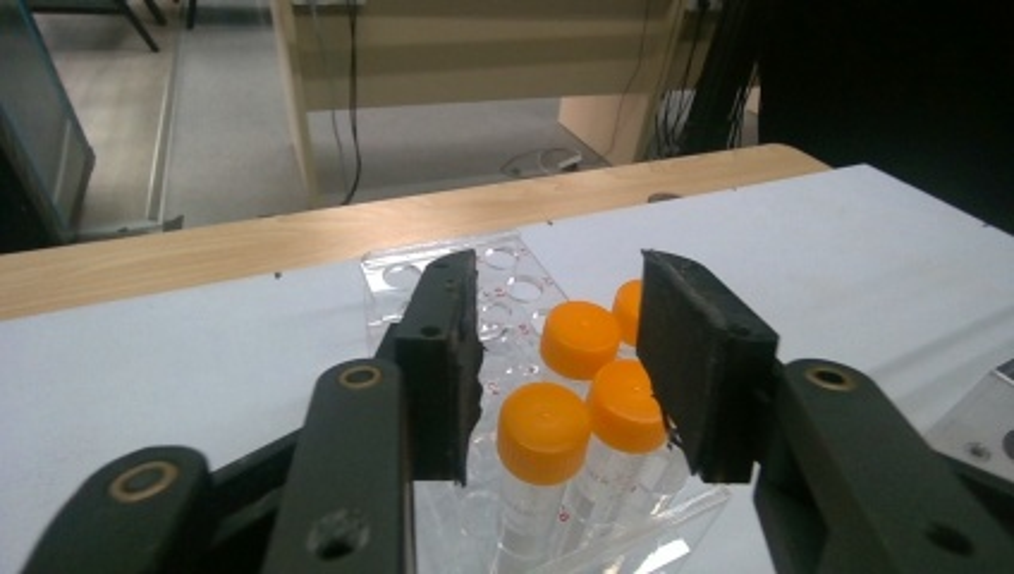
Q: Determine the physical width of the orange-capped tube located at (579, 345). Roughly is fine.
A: 20 millimetres or so.
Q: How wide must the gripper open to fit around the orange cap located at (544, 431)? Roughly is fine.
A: Looks like 20 millimetres.
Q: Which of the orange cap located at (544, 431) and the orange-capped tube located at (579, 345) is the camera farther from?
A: The orange-capped tube is farther.
